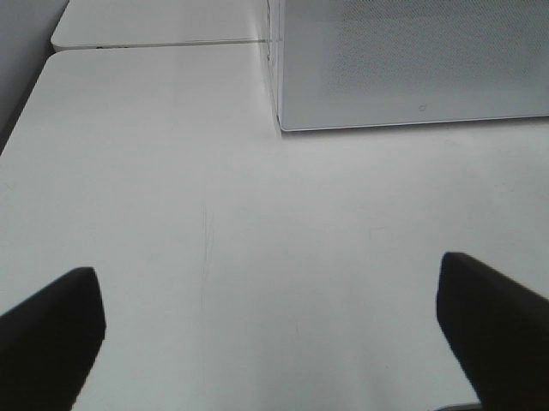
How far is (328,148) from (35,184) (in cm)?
34.5

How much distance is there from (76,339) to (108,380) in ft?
0.91

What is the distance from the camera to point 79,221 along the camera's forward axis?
0.45 meters

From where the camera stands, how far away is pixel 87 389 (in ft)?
1.11

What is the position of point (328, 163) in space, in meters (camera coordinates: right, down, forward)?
(0.065, -0.028, 0.501)

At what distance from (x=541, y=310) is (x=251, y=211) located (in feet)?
1.24

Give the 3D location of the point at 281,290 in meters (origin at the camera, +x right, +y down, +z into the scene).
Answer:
(0.008, 0.097, 0.393)

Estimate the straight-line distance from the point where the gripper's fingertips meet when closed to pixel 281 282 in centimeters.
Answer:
28.4

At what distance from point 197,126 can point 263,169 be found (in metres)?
0.12

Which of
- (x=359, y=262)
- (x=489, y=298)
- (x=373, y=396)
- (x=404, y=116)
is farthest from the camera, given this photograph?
(x=404, y=116)

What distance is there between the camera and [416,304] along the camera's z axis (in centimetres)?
38.1

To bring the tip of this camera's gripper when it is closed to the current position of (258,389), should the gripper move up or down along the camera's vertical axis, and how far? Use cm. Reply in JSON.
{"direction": "down", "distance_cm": 12.8}

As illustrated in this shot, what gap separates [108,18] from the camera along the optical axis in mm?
755

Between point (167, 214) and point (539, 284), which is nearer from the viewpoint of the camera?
point (539, 284)

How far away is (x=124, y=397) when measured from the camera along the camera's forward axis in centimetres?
33.5

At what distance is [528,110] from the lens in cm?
53.1

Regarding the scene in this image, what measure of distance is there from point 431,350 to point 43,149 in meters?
0.49

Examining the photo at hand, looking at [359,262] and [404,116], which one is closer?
[359,262]

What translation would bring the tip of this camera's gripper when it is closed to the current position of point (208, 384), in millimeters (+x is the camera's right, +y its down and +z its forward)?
(-52, 126, 219)

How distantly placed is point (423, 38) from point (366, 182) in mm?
163

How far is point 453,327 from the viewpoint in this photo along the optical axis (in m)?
0.11

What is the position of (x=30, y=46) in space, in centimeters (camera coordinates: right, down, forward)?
(-38.2, -22.1, 67.3)

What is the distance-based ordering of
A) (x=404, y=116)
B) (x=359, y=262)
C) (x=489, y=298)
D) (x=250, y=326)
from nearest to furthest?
(x=489, y=298) < (x=250, y=326) < (x=359, y=262) < (x=404, y=116)

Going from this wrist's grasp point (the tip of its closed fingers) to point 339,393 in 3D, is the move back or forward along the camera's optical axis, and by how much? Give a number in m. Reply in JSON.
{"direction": "forward", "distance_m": 0.212}

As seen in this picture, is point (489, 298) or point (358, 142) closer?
point (489, 298)

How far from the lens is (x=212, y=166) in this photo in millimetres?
504

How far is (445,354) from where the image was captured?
35.2 cm
